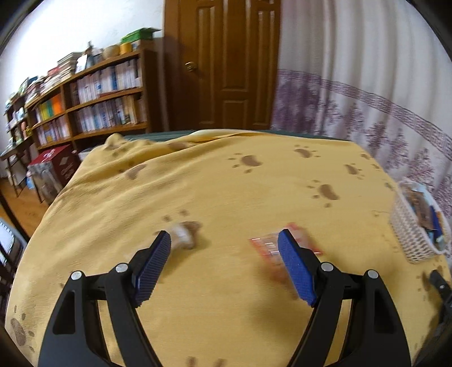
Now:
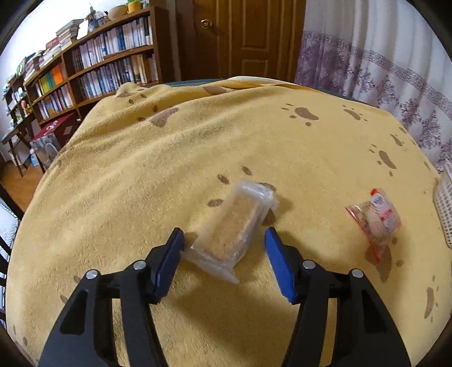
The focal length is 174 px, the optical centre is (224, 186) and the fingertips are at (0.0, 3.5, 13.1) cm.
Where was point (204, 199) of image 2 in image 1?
[152, 230]
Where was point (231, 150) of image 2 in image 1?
[177, 197]
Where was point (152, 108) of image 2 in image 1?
[129, 163]
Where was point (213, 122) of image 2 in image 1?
[169, 176]
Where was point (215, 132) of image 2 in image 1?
[169, 184]
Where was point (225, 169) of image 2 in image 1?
[170, 211]
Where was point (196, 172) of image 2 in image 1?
[151, 213]
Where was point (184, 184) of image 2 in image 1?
[142, 220]
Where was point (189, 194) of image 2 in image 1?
[144, 227]
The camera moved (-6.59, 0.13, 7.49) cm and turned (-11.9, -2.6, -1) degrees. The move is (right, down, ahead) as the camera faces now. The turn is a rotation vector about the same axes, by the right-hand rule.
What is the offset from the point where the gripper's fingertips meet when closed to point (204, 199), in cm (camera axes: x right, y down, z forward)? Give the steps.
In image 1: (152, 230)
Lens distortion: too large to triangulate
Depth ≈ 14.2 cm
Right of the camera = (x - centre x) * depth / focal length = (204 - 224) * 14.2 / 174 = -1.6 cm
Down from the camera = (y - centre y) * depth / focal length = (199 - 186) * 14.2 / 174 = 1.1 cm
Offset = (right, down, depth) - fingertips = (-1.6, 1.1, 14.2) - (0.0, 3.5, 13.1) = (-1.6, -2.4, 1.1) cm
Between the fingers? no
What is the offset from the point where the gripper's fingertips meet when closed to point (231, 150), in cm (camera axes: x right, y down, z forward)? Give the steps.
In image 1: (177, 197)
Lens distortion: small
Corrected for the turn = (177, 197) rotated by (11.9, 2.6, 1) degrees = (185, 160)
Shift in x = 185 - 231 = -46 px
Pixels from centre = 185 - 224 = -39 px
Depth = (focal length * move right - pixels from centre * move ahead) / shift = (174 * (-6.59) - (-39) * 7.49) / (-46) = (-1146.66 - (-292.11)) / (-46) = -854.55 / (-46) = 18.6 cm
Right of the camera = (x - centre x) * depth / focal length = (231 - 224) * 18.6 / 174 = 0.7 cm
Down from the camera = (y - centre y) * depth / focal length = (150 - 186) * 18.6 / 174 = -3.8 cm
Offset = (right, down, depth) - fingertips = (0.7, -3.8, 18.6) - (0.0, 3.5, 13.1) = (0.7, -7.3, 5.5) cm
Between the fingers? no
